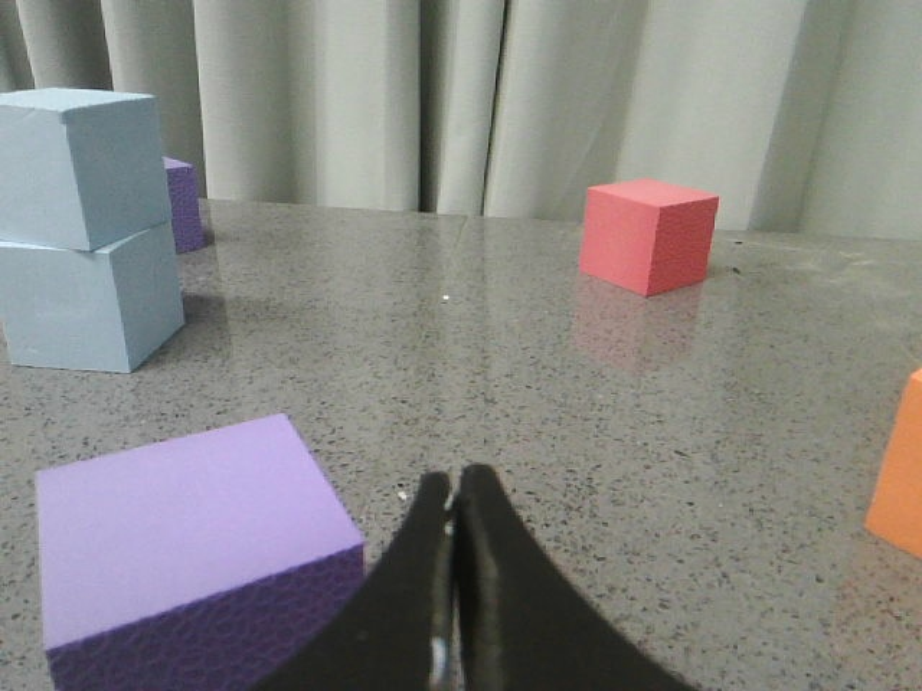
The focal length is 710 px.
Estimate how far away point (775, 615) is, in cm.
21.8
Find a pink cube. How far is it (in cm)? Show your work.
Location: (649, 226)
Opposite edges: (585, 227), (708, 247)
Apparent size = sqrt((708 - 585)^2 + (247 - 227)^2) = 125 px
True size: about 8.3 cm
Distance from the camera = focal length * true size / apparent size = 710 * 8.3 / 125 = 47.1 cm
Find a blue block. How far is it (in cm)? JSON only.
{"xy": [81, 151], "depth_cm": 30.4}
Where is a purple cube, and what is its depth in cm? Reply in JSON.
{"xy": [199, 553], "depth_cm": 14.9}
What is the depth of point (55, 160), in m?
0.300
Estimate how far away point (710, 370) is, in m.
0.367
